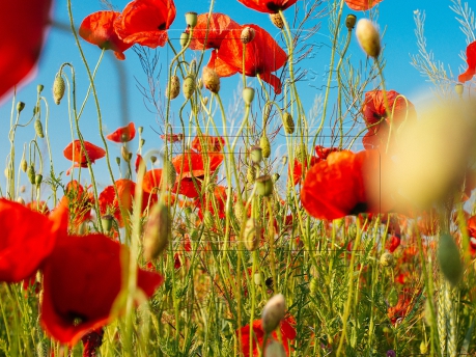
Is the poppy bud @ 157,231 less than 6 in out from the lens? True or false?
false
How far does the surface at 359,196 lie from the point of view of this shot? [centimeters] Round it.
46
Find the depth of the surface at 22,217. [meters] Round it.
0.34
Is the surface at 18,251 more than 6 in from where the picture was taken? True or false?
true
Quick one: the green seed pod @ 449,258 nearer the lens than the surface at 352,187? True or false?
true
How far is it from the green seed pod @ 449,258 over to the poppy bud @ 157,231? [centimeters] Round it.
11
